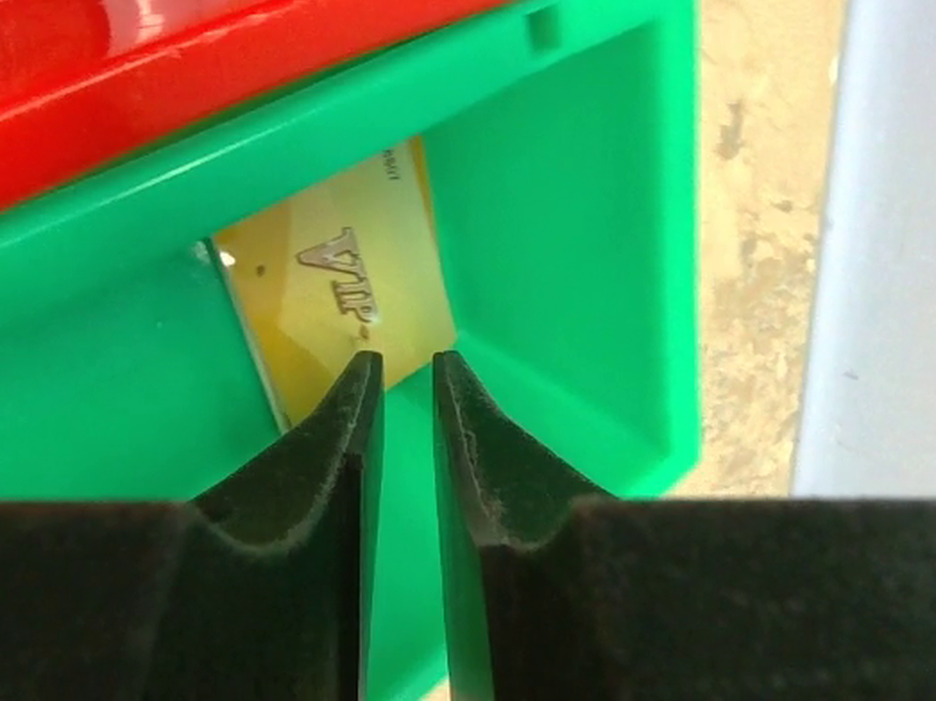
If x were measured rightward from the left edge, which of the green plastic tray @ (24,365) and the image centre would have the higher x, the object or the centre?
the centre
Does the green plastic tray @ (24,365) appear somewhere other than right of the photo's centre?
yes
